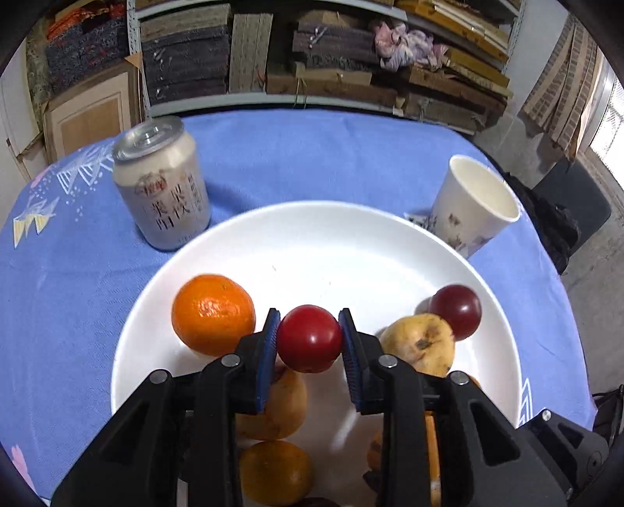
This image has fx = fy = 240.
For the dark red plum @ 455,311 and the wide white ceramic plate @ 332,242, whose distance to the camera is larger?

The wide white ceramic plate

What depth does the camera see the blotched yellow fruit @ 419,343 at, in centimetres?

About 10.8cm

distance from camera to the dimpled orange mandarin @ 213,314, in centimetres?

About 10.3cm

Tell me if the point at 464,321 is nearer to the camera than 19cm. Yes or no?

Yes

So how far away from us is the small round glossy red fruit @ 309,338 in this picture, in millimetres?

About 97mm

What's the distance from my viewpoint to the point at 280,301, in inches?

About 6.0in

